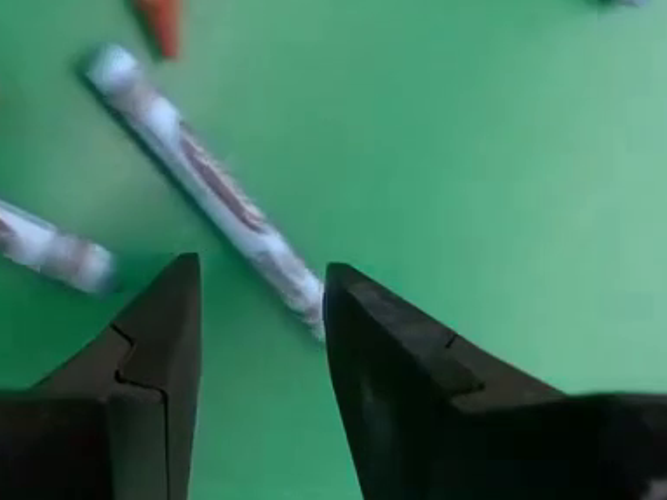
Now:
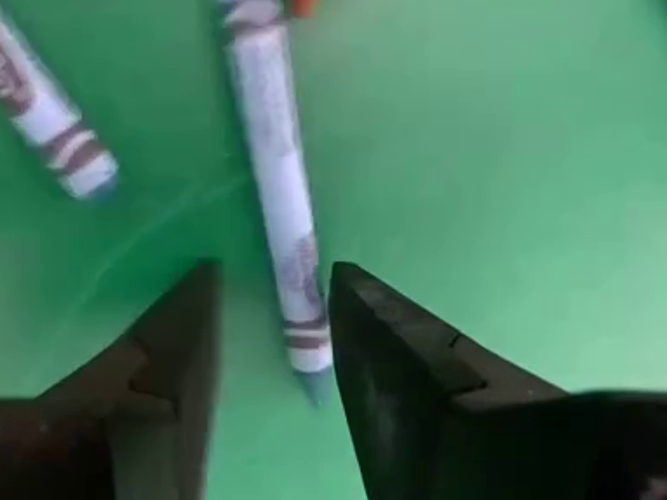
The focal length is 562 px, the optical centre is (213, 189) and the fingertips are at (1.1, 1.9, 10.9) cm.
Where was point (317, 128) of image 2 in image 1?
[238, 144]
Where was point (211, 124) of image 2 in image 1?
[151, 182]
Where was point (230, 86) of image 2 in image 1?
[151, 151]
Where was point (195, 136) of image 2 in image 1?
[145, 197]
